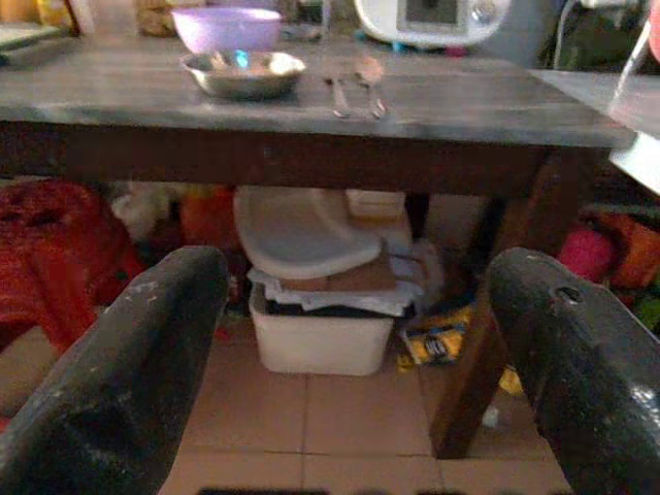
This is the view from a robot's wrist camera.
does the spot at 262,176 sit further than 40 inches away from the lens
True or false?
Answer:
False.
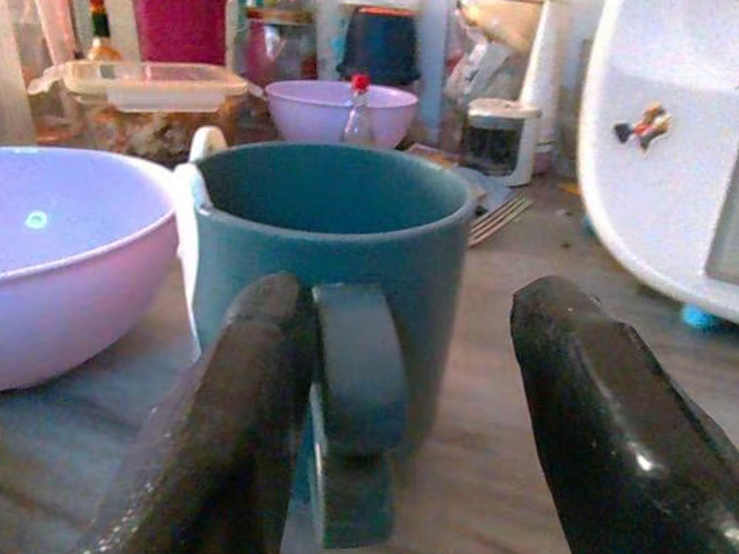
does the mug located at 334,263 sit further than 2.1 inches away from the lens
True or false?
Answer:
True.
